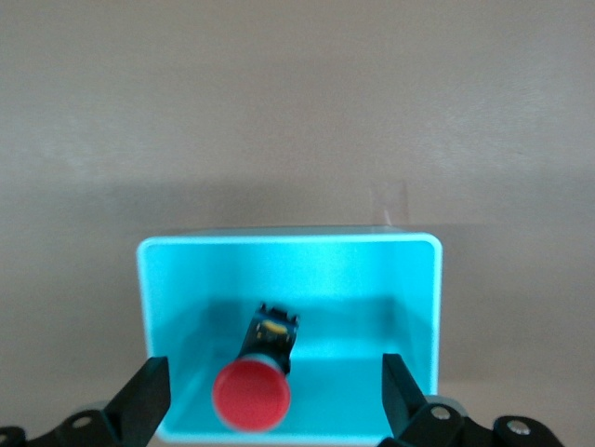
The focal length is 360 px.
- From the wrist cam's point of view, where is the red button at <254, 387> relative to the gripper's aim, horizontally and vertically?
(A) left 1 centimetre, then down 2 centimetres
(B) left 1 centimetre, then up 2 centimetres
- A
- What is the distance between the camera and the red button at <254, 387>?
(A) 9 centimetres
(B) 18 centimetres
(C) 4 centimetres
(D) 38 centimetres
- B
